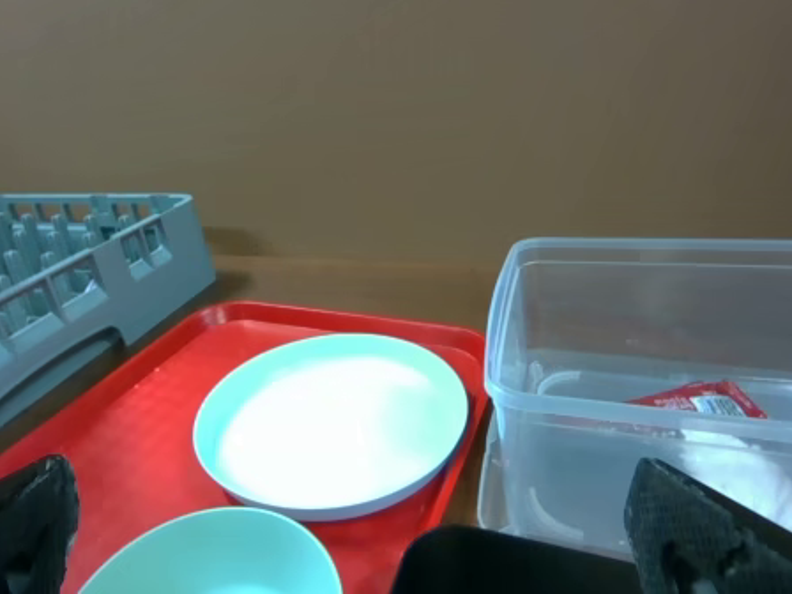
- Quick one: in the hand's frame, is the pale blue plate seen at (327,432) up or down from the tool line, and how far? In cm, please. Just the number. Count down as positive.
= 18.8
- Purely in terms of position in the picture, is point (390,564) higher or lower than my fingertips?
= lower
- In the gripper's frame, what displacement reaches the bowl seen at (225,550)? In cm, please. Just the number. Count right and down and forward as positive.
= [-6.2, 16.6, 12.4]
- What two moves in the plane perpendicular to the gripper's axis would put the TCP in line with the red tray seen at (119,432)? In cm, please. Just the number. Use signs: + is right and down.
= [-17.3, 21.0]
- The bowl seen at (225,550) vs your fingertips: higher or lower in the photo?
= lower
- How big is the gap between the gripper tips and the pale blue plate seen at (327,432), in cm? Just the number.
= 30.4
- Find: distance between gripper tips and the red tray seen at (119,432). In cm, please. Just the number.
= 37.7
